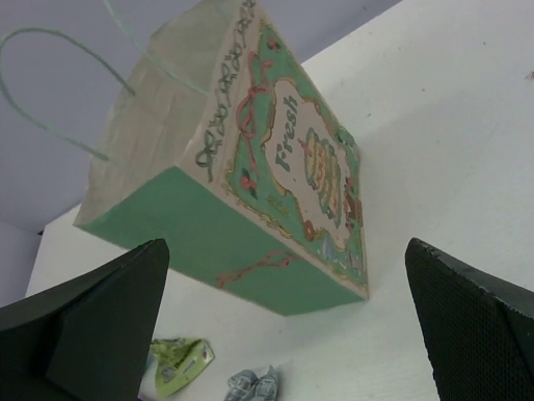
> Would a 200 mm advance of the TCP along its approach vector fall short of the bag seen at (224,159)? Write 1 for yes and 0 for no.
0
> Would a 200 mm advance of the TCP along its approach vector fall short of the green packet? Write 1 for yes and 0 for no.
0
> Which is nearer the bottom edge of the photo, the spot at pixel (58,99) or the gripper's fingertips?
The gripper's fingertips.
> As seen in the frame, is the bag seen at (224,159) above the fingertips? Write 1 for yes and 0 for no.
1.
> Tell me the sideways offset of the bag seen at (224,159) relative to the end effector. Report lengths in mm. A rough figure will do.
41 mm left.
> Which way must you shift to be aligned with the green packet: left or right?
Left.
